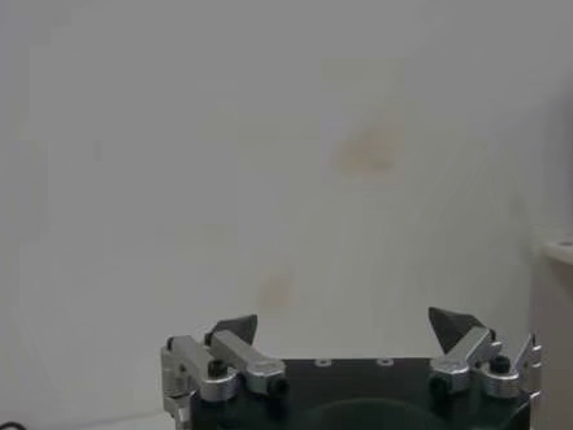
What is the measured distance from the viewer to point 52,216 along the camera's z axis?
1.869 feet

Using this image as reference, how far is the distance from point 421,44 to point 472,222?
0.856 feet

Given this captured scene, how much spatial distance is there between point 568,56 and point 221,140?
0.511m

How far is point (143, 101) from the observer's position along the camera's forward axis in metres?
0.559

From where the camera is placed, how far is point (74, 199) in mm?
569

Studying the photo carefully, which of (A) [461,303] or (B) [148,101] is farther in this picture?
(A) [461,303]

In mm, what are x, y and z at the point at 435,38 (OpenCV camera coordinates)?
(205, -242, 573)

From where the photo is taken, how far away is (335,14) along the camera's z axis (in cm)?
56.1

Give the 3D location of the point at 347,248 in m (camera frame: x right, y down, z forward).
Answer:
(0.087, 0.048, 0.597)

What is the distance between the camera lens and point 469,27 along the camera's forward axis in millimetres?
574

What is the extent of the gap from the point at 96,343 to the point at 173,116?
12.52 inches

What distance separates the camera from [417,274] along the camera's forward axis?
1.994 ft

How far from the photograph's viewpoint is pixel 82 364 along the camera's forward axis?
23.30 inches

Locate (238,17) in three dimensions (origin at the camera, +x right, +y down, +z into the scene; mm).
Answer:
(-60, -251, 554)

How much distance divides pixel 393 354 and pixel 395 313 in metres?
0.062

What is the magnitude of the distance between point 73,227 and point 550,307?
2.281 feet

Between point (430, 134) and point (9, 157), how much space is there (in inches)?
21.53

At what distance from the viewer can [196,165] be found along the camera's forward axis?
57.2cm

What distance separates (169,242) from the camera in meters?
0.581
